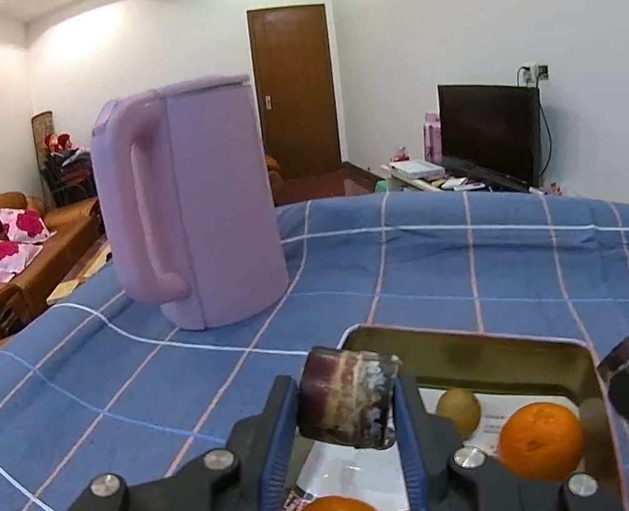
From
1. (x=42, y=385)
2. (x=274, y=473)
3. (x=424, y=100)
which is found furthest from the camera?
(x=424, y=100)

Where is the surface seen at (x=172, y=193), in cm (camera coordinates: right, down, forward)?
(-11.2, -5.0, 28.4)

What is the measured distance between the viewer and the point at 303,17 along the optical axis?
12.254ft

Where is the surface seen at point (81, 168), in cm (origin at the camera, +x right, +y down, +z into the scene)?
(-229.7, -89.2, 319.7)

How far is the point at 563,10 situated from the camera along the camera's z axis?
3.526 ft

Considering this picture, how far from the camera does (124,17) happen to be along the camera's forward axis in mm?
3221

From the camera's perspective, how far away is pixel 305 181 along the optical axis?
4.234 meters

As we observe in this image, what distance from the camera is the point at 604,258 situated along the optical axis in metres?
0.306

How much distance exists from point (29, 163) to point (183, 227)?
426.6 centimetres

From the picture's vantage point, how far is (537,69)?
4.402 ft

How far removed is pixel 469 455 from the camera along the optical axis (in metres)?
0.072

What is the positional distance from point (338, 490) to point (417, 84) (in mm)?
2762

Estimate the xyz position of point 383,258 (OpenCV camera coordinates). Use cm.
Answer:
(7.0, 0.3, 38.4)

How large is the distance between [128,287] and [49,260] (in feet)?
7.419

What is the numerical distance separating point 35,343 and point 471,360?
0.367 metres

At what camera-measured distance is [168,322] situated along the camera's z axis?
1.138ft

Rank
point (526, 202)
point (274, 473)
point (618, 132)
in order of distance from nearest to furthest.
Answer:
1. point (274, 473)
2. point (526, 202)
3. point (618, 132)

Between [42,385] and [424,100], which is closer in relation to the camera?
[42,385]

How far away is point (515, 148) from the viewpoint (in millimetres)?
1475

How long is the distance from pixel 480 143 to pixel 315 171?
9.377ft

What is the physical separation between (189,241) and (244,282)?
64mm

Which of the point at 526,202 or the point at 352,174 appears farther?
the point at 352,174

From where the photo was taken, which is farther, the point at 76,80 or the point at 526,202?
the point at 76,80
